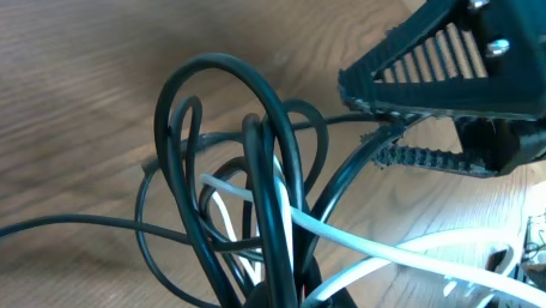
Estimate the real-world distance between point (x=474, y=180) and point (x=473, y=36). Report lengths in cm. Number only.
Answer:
60.1
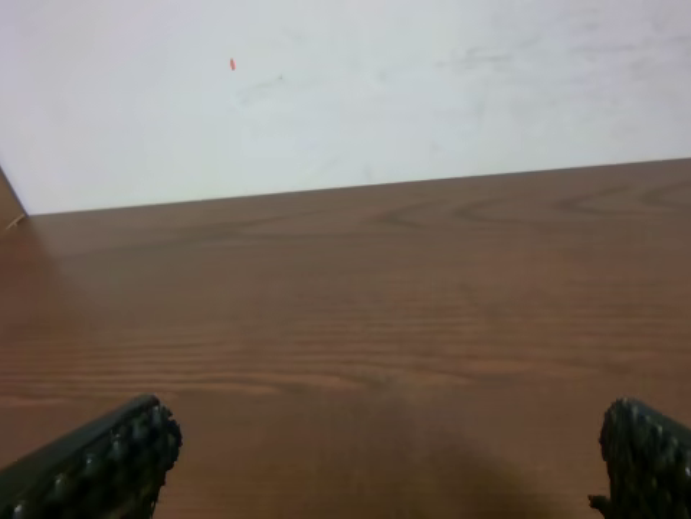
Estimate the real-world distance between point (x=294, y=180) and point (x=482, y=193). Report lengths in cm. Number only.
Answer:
24.4
